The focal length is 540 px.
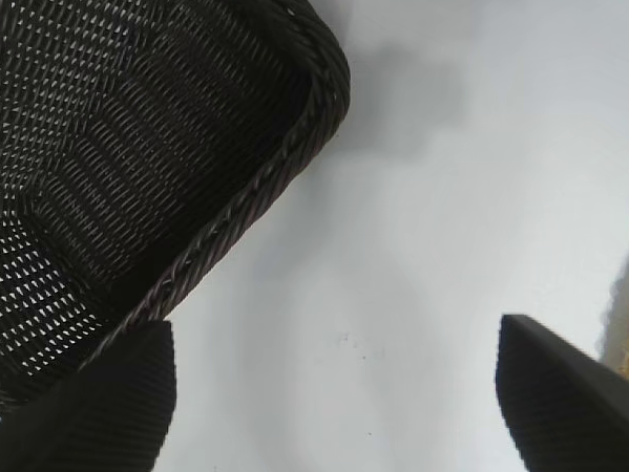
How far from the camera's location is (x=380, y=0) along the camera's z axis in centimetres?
30.6

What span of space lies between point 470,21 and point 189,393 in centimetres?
28.5

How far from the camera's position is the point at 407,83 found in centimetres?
30.3

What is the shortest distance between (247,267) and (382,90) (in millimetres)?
137

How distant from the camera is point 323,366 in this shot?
328mm

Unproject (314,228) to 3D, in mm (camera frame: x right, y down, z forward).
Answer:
(0, -5, 326)

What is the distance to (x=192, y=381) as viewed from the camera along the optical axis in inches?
14.14

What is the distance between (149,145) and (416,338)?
209 millimetres

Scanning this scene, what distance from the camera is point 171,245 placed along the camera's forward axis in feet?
1.161

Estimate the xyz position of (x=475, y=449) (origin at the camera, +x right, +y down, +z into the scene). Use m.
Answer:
(0.089, 0.118, 0.302)

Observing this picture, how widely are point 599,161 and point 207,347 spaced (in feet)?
0.836

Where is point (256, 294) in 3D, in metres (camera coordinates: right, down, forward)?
(-0.036, 0.037, 0.341)

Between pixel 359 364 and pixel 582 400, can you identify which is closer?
pixel 582 400

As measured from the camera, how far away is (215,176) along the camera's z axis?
1.117ft

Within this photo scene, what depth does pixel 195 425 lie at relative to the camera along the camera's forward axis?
36.0cm

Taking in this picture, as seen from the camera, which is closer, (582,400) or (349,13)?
(582,400)

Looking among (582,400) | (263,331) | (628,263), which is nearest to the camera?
(582,400)

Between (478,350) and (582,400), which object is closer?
(582,400)

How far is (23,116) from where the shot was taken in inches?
13.16

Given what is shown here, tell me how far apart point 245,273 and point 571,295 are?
189 millimetres

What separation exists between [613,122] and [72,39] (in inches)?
11.95

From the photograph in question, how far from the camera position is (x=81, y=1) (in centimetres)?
30.8

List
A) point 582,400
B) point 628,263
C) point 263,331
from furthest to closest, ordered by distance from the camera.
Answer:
1. point 263,331
2. point 628,263
3. point 582,400
